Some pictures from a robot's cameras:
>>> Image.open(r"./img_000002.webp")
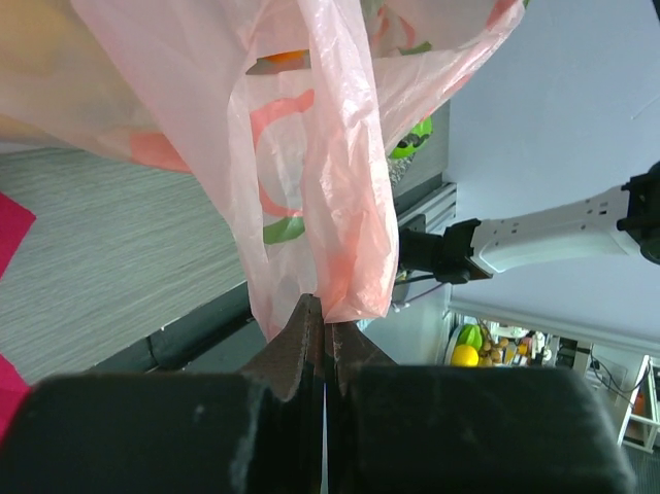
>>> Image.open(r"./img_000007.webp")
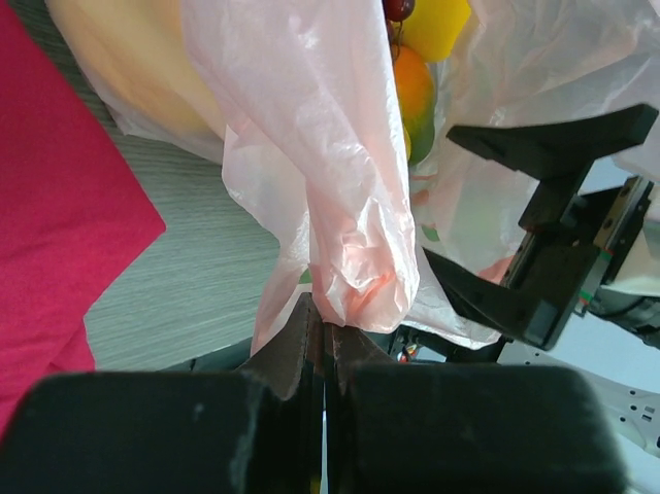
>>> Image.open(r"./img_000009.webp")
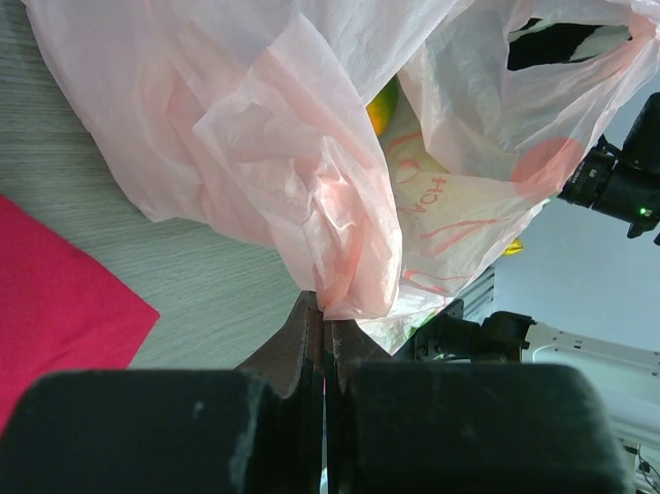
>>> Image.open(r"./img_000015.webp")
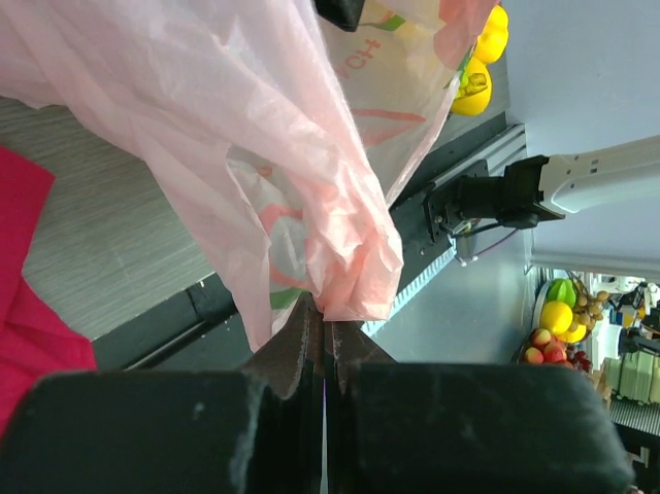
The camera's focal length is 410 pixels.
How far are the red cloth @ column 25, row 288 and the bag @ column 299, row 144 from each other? Best guess: 212 millimeters.
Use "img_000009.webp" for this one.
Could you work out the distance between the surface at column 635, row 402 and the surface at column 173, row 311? roughly 900 millimeters
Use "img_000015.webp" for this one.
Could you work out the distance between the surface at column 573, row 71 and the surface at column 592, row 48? They're about 43 millimeters apart.
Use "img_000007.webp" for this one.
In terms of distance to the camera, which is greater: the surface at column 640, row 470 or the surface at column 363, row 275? the surface at column 640, row 470
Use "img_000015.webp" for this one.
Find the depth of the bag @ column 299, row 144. It's about 116 millimeters away.
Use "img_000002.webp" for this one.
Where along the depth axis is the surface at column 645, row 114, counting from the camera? 676 millimeters.
